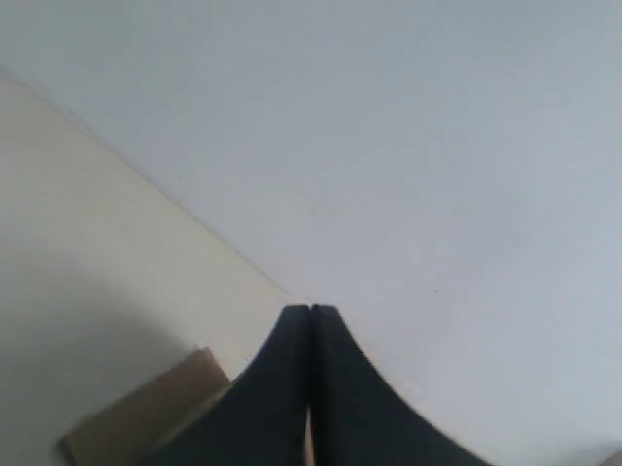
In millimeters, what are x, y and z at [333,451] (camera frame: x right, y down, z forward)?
(3, 31, 62)

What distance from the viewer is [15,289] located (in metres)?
0.378

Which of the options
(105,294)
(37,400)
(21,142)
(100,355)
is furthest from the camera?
(21,142)

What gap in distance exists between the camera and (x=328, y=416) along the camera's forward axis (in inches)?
3.01

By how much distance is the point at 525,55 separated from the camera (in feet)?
1.853

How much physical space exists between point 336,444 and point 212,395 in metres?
0.420

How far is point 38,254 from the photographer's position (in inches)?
16.73

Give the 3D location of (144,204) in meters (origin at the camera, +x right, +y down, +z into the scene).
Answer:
(-0.215, -0.009, 0.627)

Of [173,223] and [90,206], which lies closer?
[90,206]

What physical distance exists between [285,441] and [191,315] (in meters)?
0.485

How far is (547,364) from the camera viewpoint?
2.541 feet

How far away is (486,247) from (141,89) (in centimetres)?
51.5

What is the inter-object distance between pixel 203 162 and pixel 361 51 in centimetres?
25.2

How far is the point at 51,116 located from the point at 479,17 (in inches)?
21.23

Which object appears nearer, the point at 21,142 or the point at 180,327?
the point at 180,327

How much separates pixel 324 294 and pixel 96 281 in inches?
14.46

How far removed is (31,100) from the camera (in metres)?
0.614

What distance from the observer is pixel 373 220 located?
67.8cm

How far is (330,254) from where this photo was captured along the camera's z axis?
70.7cm

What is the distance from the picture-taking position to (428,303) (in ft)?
2.410

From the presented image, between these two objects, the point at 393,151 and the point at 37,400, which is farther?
the point at 393,151

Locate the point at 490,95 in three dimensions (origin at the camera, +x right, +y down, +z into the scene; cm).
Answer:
(22.2, -14.2, 58.9)

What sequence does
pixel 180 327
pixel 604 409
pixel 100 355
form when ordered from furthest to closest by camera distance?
pixel 604 409
pixel 180 327
pixel 100 355
